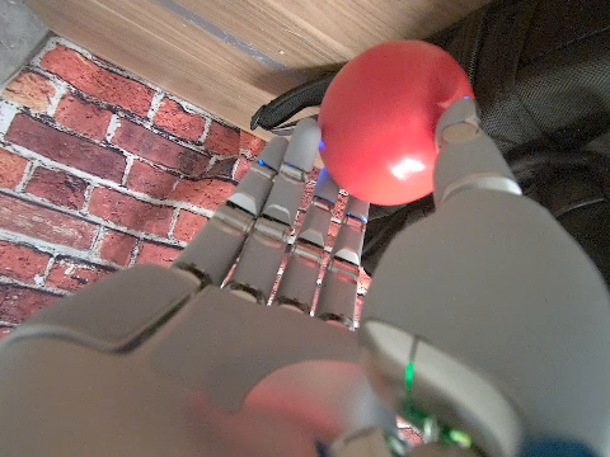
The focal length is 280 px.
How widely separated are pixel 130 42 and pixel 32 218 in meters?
0.35

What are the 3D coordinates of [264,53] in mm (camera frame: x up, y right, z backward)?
(207, -49, -375)

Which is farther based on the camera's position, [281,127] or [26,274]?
[26,274]

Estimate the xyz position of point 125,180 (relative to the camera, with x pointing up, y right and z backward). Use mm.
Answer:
(88, -361, -609)

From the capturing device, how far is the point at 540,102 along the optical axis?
0.15 m

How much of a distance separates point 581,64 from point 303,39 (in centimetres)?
26.8

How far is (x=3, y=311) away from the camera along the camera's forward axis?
0.55 meters

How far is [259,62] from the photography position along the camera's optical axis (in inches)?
15.48

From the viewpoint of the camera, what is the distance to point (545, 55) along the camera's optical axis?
0.468ft

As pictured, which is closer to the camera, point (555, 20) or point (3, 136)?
point (555, 20)

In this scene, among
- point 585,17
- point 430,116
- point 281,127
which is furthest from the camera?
point 281,127

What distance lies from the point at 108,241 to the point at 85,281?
8.1 cm

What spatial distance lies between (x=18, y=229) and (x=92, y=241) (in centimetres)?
10.7

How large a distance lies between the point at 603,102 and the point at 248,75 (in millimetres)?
408

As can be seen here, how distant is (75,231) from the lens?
58.6 centimetres

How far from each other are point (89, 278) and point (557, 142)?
73.3cm

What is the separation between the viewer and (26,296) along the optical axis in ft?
1.85

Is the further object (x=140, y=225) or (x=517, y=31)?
(x=140, y=225)

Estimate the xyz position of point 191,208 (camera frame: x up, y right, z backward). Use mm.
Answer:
(35, -221, -579)

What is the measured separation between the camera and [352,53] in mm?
314

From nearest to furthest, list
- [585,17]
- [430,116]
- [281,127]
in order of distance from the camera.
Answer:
[430,116] < [585,17] < [281,127]

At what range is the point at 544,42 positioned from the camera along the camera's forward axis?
14.5cm

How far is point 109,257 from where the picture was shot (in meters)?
0.60
